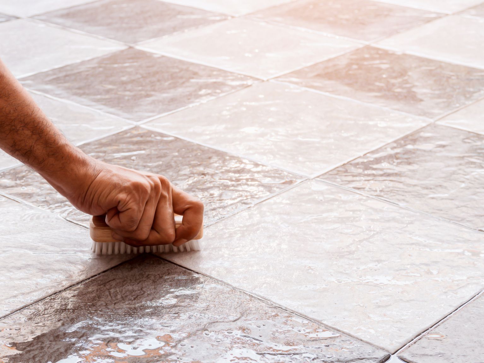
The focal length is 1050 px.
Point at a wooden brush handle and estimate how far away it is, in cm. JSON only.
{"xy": [106, 231], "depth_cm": 118.0}
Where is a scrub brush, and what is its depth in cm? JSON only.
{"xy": [123, 248], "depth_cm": 120.0}
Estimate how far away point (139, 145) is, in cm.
148.6
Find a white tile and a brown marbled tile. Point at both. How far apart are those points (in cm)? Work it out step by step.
White tile: pixel (288, 125), depth ≈ 156.3 cm
Brown marbled tile: pixel (161, 159), depth ≈ 143.9 cm
Difference across the image ≈ 18.8 cm
Depth difference = 156.3 - 143.9 = 12.4 cm
Distance = √(difference across the image² + depth difference²) = √(18.8² + 12.4²) = 22.5 cm
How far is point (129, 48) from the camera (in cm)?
195.3
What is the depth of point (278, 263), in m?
1.178
